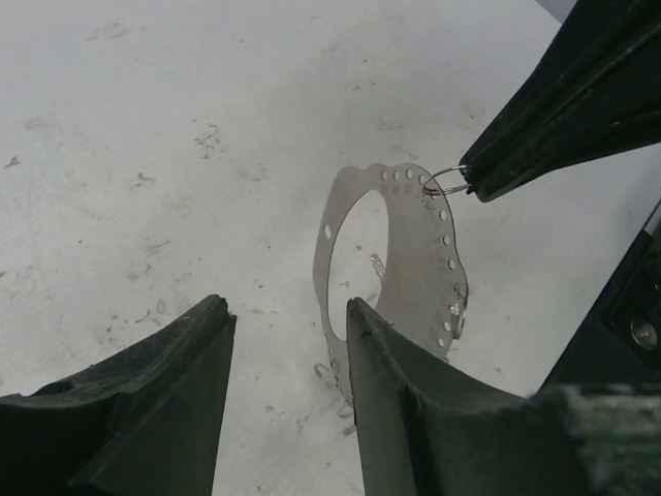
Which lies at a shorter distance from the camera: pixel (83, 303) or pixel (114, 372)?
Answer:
Pixel (114, 372), it seems.
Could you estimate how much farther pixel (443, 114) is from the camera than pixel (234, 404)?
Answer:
Looks like 17.8 centimetres.
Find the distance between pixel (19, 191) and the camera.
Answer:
The camera is 31.6 centimetres from pixel (19, 191).
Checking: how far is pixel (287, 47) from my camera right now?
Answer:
Its depth is about 45.7 centimetres.
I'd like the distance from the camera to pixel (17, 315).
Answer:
Its depth is about 28.5 centimetres.
